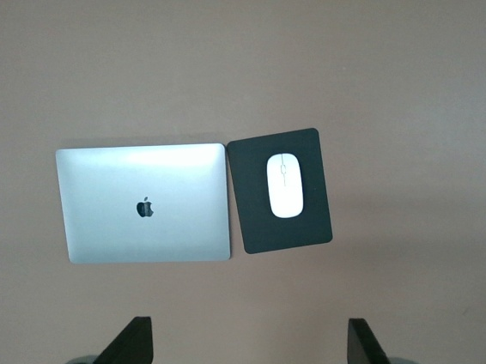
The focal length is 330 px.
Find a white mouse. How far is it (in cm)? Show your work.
Location: (282, 167)
Endpoints: (281, 154), (288, 217)
Size in the image = √((288 − 281)² + (217 − 154)²) = 63 px
Real size ≈ 11.2 cm
Depth = focal length × real size ÷ size in the image = 330 × 11.2 ÷ 63 = 58.7 cm
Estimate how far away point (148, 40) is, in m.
0.57
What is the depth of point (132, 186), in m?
0.60
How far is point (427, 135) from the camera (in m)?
0.58
